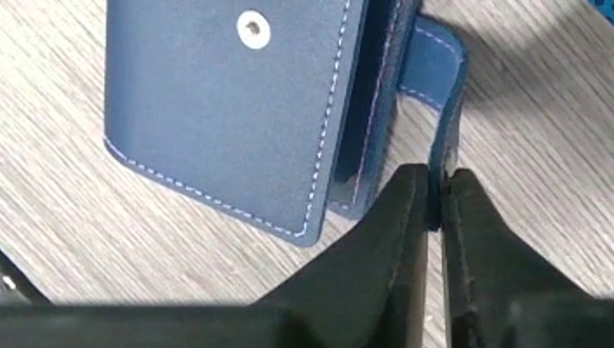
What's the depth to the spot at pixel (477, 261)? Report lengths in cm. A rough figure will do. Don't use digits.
nine centimetres
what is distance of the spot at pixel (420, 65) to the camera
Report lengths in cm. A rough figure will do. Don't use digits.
eighteen centimetres
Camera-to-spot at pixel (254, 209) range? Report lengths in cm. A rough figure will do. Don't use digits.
twenty centimetres
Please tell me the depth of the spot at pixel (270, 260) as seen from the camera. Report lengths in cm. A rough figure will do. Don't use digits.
twenty-four centimetres
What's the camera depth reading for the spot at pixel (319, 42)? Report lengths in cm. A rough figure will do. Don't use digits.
seventeen centimetres
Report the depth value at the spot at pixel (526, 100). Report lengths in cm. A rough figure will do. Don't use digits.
seventeen centimetres
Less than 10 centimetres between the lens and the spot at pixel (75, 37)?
nope
